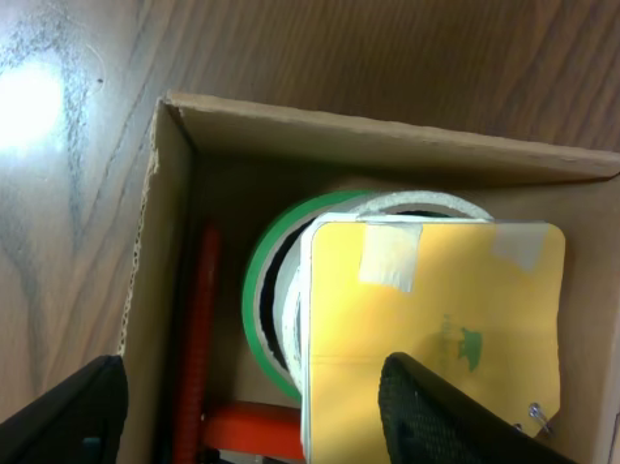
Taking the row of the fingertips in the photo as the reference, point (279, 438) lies below it.
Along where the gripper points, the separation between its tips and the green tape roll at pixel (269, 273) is 62 mm.
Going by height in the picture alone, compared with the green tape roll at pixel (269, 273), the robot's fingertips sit lower.
